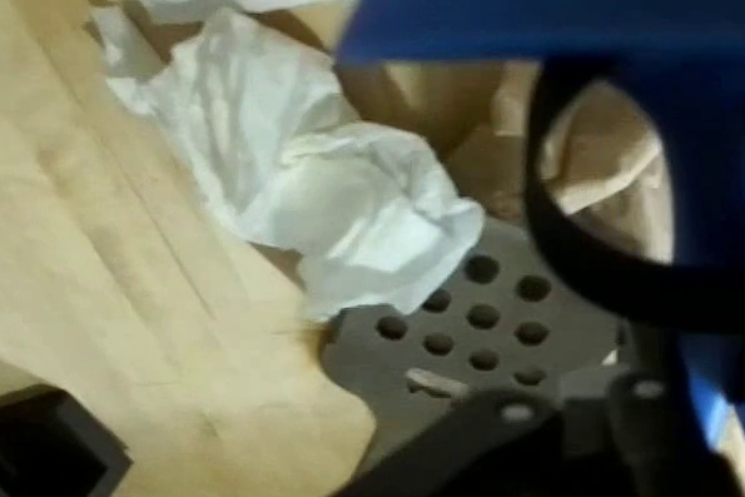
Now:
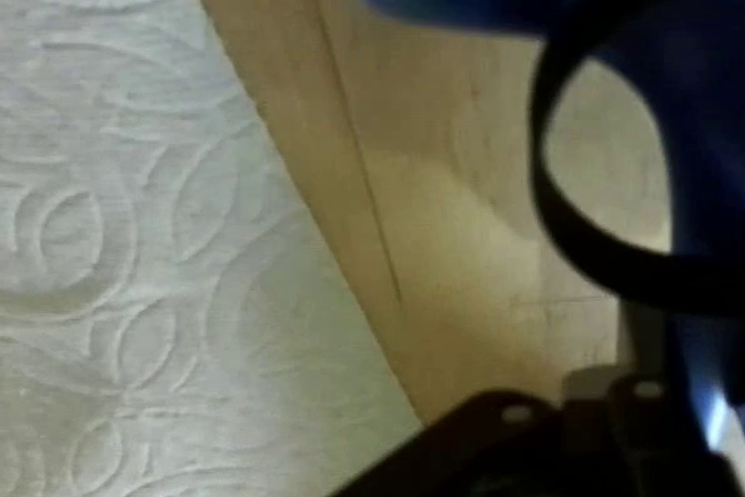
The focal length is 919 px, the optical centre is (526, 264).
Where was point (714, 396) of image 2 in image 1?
moved
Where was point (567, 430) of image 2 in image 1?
on the gripper
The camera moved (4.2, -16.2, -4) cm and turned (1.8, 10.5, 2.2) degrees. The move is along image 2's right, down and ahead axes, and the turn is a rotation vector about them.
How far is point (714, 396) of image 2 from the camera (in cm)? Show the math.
Match in image 1: it moved, so can't triangulate
Estimated depth: about 15.2 cm
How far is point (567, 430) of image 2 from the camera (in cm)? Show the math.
Match in image 1: it moves with the camera, so can't triangulate
Estimated depth: about 12.6 cm
